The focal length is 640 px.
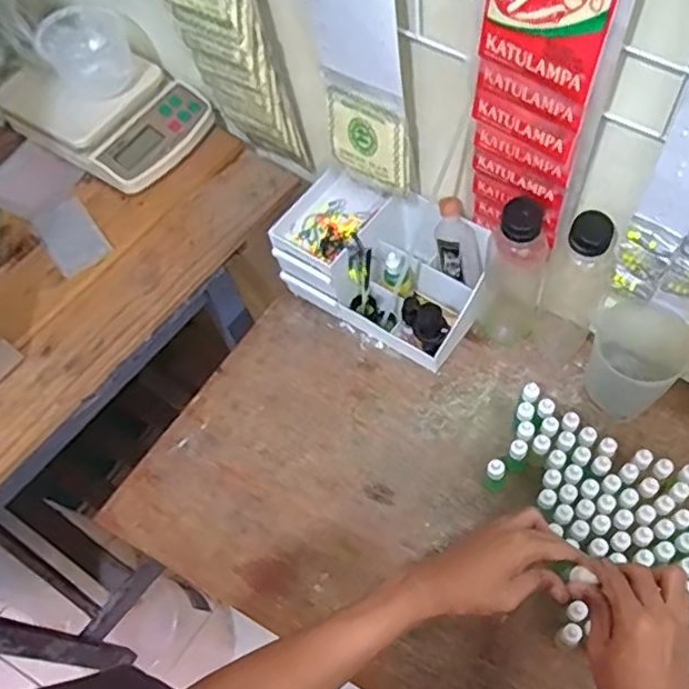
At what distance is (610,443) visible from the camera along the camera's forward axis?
2.098 feet

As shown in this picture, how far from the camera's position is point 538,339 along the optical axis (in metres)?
0.765

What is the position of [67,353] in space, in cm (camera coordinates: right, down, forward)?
(-28.6, 1.9, 74.7)

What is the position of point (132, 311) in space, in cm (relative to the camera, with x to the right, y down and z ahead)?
(-22.3, -2.6, 76.7)

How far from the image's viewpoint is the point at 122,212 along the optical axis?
83.2 cm

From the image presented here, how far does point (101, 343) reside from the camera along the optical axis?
2.453 ft

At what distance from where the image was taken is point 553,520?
1.996 feet

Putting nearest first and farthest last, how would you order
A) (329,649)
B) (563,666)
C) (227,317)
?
(329,649) → (563,666) → (227,317)

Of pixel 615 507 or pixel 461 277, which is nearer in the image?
pixel 615 507

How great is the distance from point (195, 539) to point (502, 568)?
1.239 ft

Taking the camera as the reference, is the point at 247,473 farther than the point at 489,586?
Yes

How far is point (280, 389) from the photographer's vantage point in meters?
0.786

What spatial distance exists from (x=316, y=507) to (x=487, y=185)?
1.253 feet

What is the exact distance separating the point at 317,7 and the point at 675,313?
447mm

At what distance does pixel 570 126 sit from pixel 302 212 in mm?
342

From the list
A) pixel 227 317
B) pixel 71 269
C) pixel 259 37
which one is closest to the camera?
pixel 259 37

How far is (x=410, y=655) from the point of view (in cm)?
59.9

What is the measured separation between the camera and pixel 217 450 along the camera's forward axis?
0.754 meters

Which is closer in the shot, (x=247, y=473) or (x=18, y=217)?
(x=247, y=473)

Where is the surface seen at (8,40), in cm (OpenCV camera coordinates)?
(-35.2, -31.4, 84.4)

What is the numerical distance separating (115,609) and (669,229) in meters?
0.950

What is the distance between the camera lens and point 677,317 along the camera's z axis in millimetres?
653

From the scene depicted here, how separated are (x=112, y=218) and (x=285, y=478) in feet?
1.176
